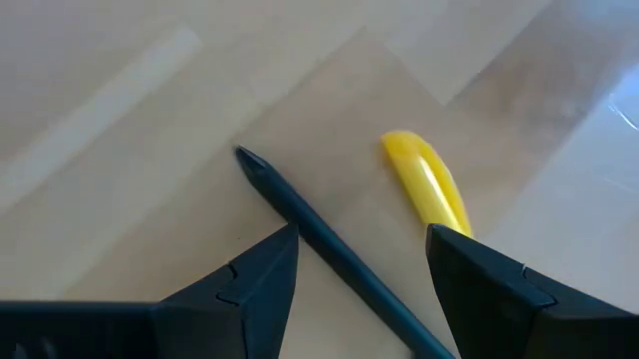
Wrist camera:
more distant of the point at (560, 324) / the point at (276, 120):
the point at (276, 120)
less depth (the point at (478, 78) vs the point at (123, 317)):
the point at (123, 317)
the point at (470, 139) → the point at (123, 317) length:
13.5 centimetres
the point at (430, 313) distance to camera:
12.6 centimetres
